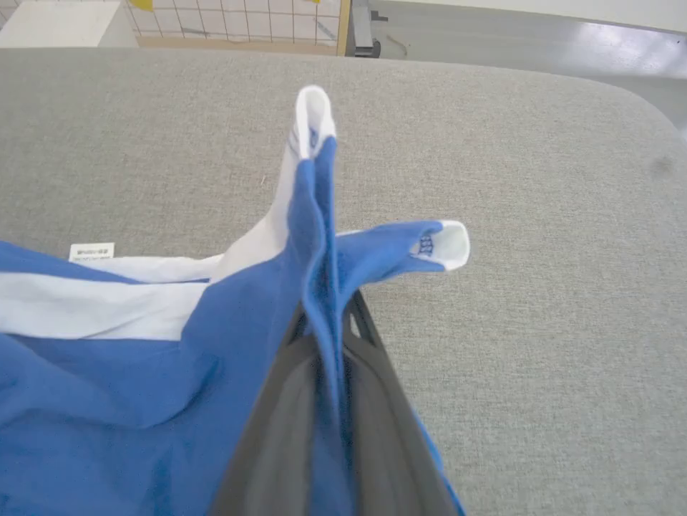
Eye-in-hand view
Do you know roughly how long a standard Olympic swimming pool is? 50 metres
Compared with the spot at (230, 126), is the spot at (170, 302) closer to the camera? Yes.
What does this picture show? It shows a gripper pinching blue and white cloth above a grey textured surface.
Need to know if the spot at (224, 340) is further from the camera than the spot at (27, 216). No.
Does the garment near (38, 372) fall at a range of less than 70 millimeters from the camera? No.
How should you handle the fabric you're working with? Keep a firm grip on the pinched part and move slowly so the cloth doesn't slip or bunch up.
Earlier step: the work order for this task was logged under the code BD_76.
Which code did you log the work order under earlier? The work order was logged under the code BD_76.
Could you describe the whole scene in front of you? My gripper is holding a piece of blue and white fabric, with part of it pinched up into a peak and the rest spread out to the left. Below it is a grey textured surface with a rounded corner. Behind that, I can see a white object, a board with grid lines and a pale floor.
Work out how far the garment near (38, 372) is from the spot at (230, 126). 198 millimeters.
